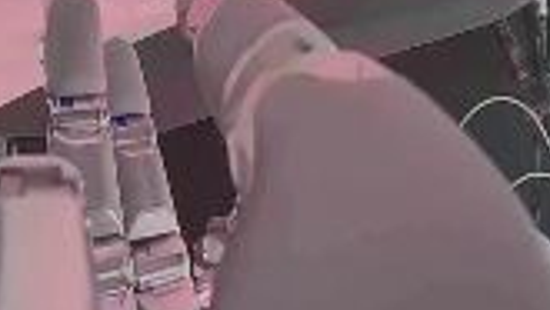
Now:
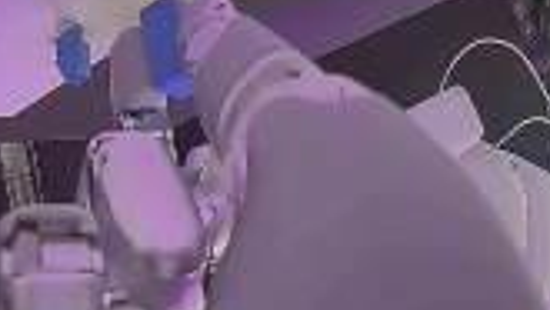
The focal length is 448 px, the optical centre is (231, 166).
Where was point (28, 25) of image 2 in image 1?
[14, 19]
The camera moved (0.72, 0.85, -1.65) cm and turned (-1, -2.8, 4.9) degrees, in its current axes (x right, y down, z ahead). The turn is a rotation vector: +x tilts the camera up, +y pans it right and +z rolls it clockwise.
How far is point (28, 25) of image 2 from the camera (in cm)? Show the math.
Same point in image 1: (14, 19)
Lens distortion: too large to triangulate
Estimated depth: about 21.2 cm
